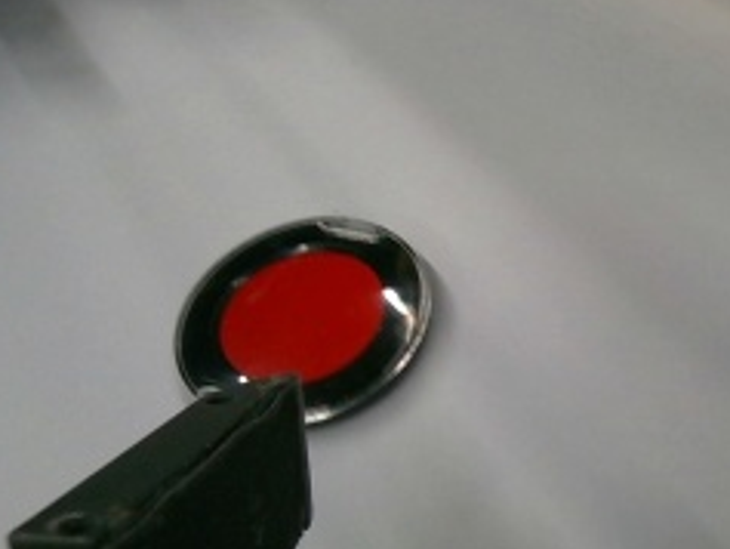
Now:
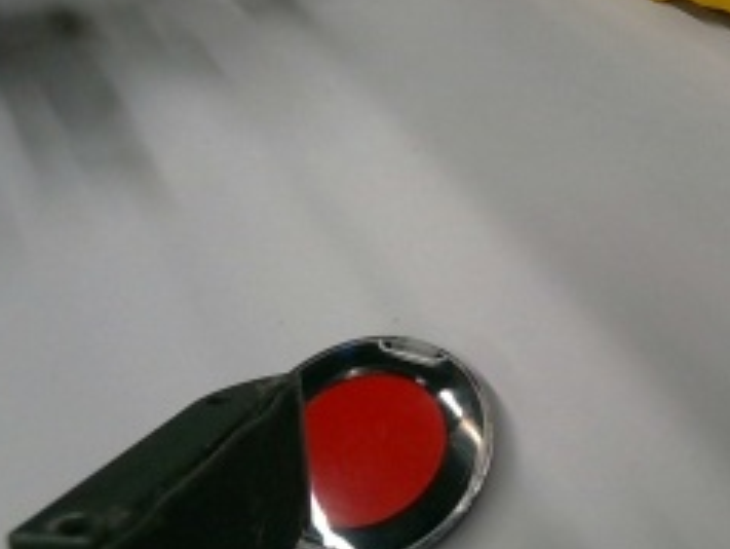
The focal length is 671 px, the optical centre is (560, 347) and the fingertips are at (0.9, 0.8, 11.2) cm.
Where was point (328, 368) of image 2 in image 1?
[270, 245]
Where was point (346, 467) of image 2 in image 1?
[286, 332]
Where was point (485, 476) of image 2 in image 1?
[421, 339]
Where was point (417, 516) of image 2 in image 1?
[356, 372]
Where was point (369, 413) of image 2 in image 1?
[308, 285]
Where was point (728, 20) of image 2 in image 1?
out of view
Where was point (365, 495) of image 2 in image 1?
[304, 355]
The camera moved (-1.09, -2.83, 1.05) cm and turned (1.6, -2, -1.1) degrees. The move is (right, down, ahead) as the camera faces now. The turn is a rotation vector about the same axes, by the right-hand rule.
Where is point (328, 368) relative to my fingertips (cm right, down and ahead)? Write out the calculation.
Match in image 1: (270, 245)
Lens distortion: small
Without the rotation = (270, 245) rotated by (-1.6, 2, 1.1) degrees = (300, 260)
Parallax in y = 260 - 368 = -108 px
Pixels from centre = 260 - 347 = -87 px
Depth = (focal length · move down - pixels from centre · move ahead) / parallax = (671 · (-2.83) - (-87) · 1.05) / (-108) = (-1898.93 - (-91.35)) / (-108) = -1807.58 / (-108) = 16.7 cm
Right of the camera = (x - centre x) · depth / focal length = (328 - 560) · 16.7 / 671 = -5.8 cm
Down from the camera = (y - centre y) · depth / focal length = (368 - 347) · 16.7 / 671 = 0.5 cm
From the fingertips = (right, down, depth) - fingertips = (-5.8, 0.5, 16.7) - (0.9, 0.8, 11.2) = (-6.7, -0.3, 5.5) cm
Is that point where the fingertips would close? no
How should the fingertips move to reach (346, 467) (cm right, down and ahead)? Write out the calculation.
Match in image 1: (286, 332)
Lens distortion: small
Without the rotation = (286, 332) rotated by (-1.6, 2, 1.1) degrees = (313, 346)
Parallax in y = 346 - 467 = -121 px
Pixels from centre = 346 - 347 = -1 px
Depth = (focal length · move down - pixels from centre · move ahead) / parallax = (671 · (-2.83) - (-1) · 1.05) / (-121) = (-1898.93 - (-1.05)) / (-121) = -1897.88 / (-121) = 15.7 cm
Right of the camera = (x - centre x) · depth / focal length = (346 - 560) · 15.7 / 671 = -5.0 cm
Down from the camera = (y - centre y) · depth / focal length = (467 - 347) · 15.7 / 671 = 2.8 cm
From the fingertips = (right, down, depth) - fingertips = (-5.0, 2.8, 15.7) - (0.9, 0.8, 11.2) = (-5.9, 2.0, 4.5) cm
Is that point where the fingertips would close? no
